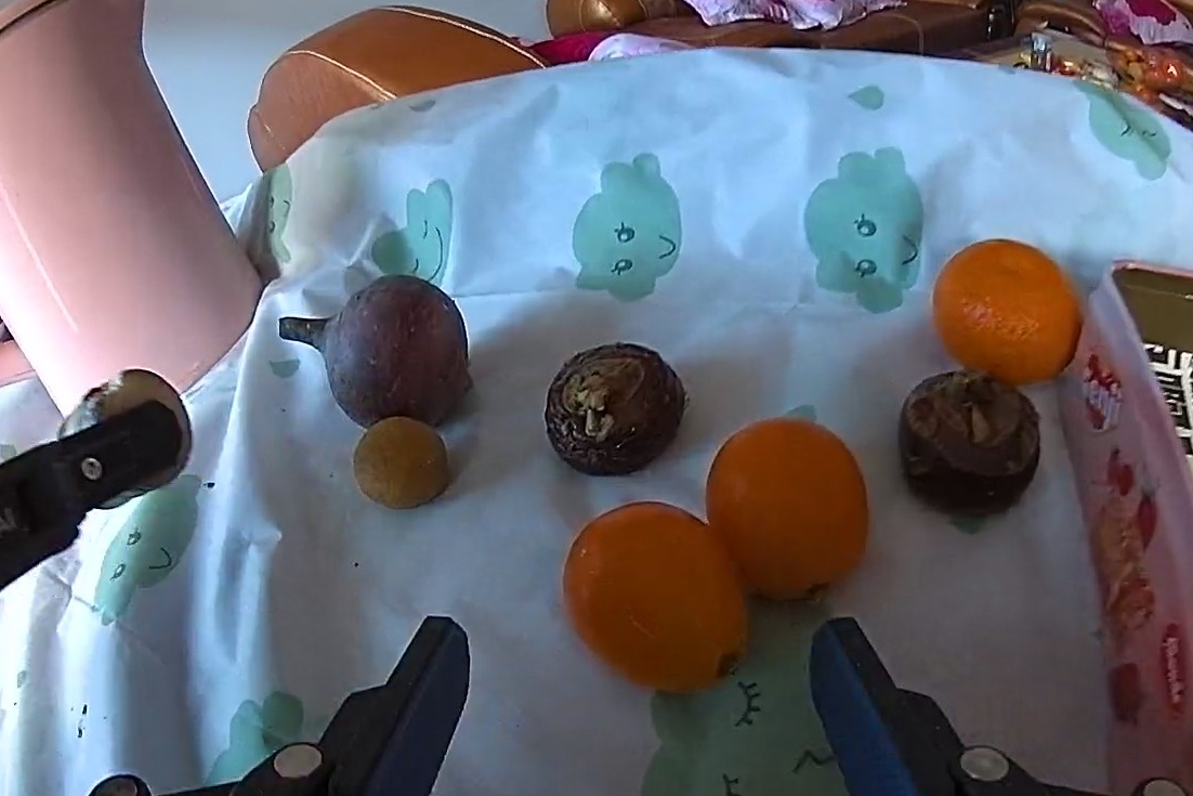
If sunlight bounced off a mirror at the purple fruit near (390, 349) and landed on the dark brown fruit near (613, 407), which way in the frame would the reflected light travel, left or right?
Answer: right
Which piece, left or right, would the dark brown fruit near (613, 407) land in if the picture were sliced top to bottom at a point between the dark brown fruit near (613, 407) and the purple fruit near (390, 349)?
Answer: right
Say the small yellow fruit near (396, 466) is blown rightward. Does it drift toward the edge or the middle of the image?
Answer: the middle
